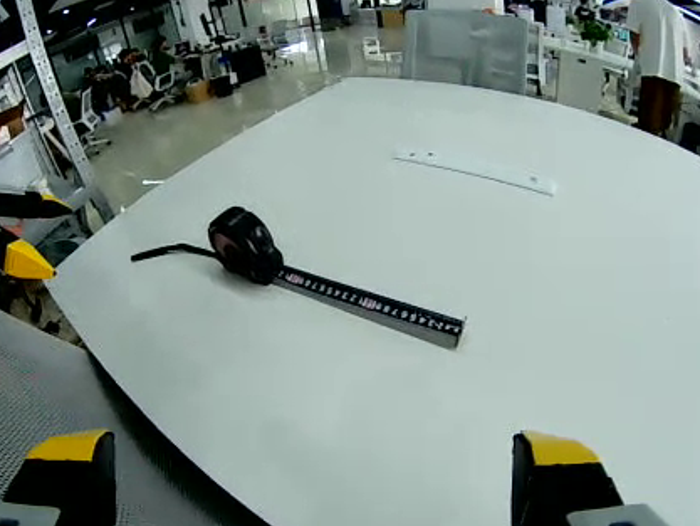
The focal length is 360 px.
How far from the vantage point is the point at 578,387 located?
0.283 m

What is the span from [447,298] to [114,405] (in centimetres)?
39.7

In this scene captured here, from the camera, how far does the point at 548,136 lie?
69.7cm

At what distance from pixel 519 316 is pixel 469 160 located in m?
0.363

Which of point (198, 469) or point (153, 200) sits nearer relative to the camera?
point (198, 469)

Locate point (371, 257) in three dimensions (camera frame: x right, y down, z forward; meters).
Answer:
(0.027, -0.006, 0.444)

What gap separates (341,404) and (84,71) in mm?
6977

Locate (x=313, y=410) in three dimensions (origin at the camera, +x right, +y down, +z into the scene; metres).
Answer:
(-0.031, 0.132, 0.299)

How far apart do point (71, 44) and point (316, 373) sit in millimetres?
7191

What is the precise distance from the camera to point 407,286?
0.404 metres

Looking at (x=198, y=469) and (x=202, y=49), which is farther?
(x=202, y=49)

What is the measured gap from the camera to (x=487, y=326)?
0.350 meters

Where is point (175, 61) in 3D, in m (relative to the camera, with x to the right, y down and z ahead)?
(-2.506, -3.071, 4.257)

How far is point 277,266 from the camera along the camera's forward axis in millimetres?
419

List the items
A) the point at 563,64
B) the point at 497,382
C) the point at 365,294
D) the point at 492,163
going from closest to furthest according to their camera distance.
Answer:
the point at 497,382
the point at 365,294
the point at 492,163
the point at 563,64

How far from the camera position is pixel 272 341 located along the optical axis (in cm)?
36.0

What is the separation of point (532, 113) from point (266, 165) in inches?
28.07

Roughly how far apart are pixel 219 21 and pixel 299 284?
21.419 feet

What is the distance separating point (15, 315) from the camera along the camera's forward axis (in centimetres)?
79.3

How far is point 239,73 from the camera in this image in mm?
4320

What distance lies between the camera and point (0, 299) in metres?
0.734

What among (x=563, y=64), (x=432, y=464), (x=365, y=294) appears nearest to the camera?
(x=432, y=464)

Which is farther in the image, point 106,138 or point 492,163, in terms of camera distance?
point 106,138
